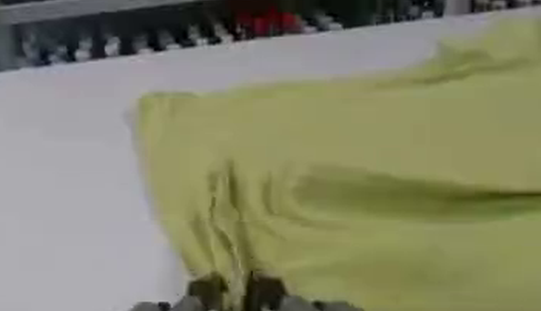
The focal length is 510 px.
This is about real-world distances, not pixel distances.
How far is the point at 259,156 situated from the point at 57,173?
0.14 m

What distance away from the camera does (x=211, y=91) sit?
1.473 feet

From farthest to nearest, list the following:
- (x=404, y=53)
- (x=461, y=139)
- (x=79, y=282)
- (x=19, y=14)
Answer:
(x=19, y=14) > (x=404, y=53) > (x=461, y=139) > (x=79, y=282)

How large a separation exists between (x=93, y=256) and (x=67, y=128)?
17.1 centimetres

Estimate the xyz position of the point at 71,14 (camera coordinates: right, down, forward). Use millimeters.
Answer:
(-468, -333, 1154)

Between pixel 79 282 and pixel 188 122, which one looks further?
pixel 188 122

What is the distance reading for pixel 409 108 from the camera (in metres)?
0.40

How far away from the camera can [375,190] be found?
0.30 m

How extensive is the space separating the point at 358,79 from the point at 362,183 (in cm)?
17.8

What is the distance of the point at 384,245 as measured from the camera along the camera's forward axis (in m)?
0.26

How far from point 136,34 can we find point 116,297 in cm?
123.5

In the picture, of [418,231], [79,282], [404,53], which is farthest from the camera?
[404,53]

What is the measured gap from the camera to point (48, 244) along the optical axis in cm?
26.7

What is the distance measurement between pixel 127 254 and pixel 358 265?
0.384ft

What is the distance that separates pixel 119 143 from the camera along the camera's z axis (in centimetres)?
37.0

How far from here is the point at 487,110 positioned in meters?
0.40

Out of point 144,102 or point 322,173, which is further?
point 144,102

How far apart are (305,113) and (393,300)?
19.9 cm

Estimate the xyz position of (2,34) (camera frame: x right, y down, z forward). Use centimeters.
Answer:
(-68.6, -31.1, 123.0)

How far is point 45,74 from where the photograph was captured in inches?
19.76

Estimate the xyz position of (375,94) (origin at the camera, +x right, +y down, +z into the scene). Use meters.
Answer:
(0.083, -0.049, 0.428)

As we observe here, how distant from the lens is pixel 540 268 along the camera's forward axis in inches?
9.91

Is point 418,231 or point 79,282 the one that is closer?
point 79,282
